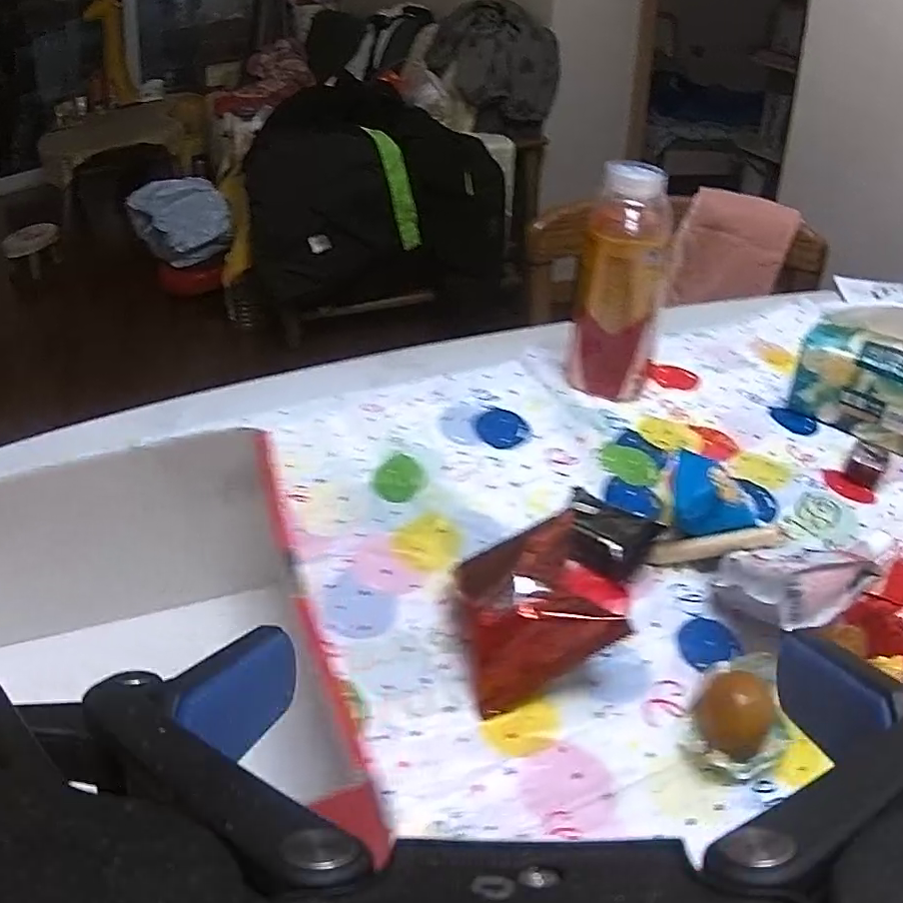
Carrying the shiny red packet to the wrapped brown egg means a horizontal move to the right in the frame.
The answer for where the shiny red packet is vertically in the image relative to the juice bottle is down.
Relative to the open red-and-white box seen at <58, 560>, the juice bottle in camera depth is farther.
